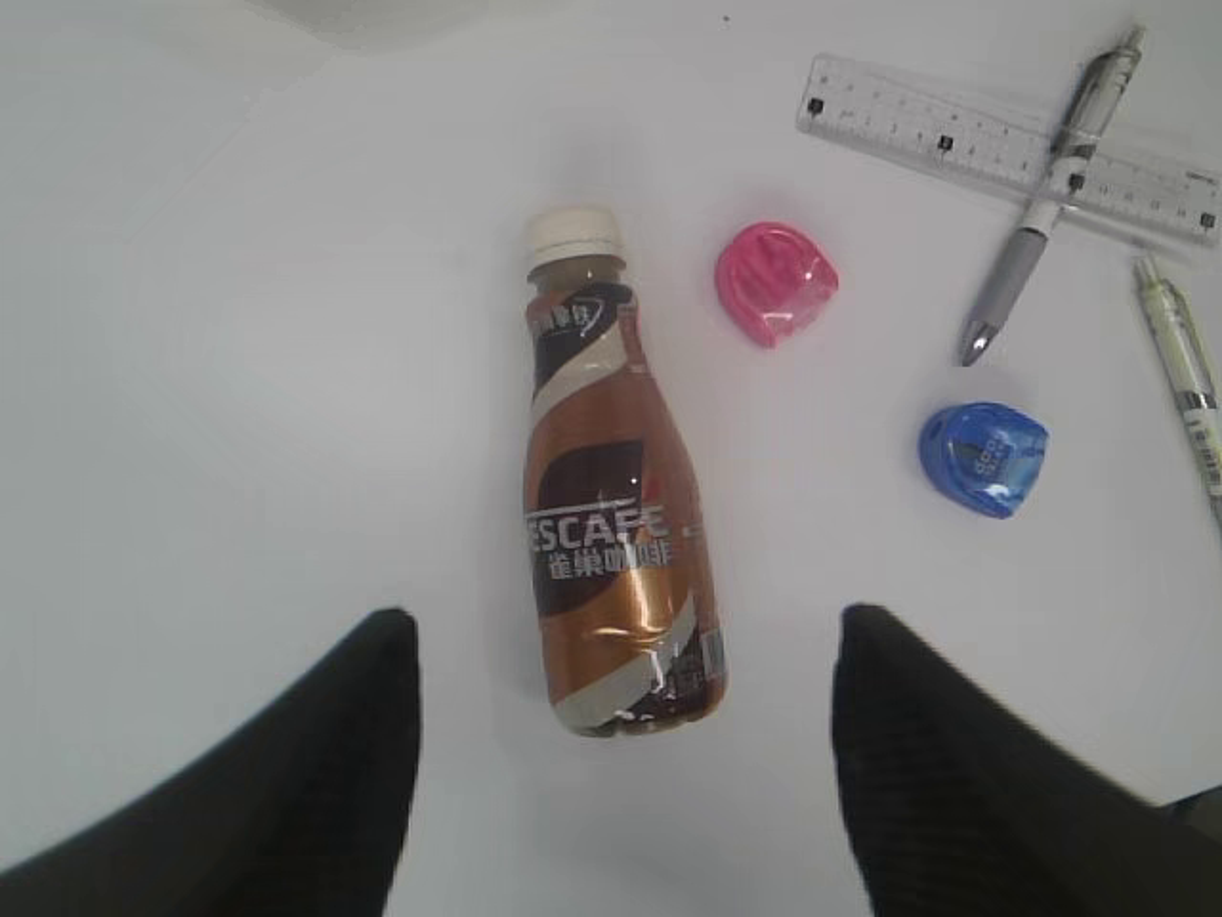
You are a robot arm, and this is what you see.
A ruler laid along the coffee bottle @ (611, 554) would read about 163 millimeters.
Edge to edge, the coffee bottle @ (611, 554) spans 53 millimeters.
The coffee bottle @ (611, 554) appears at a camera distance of 278 millimeters.
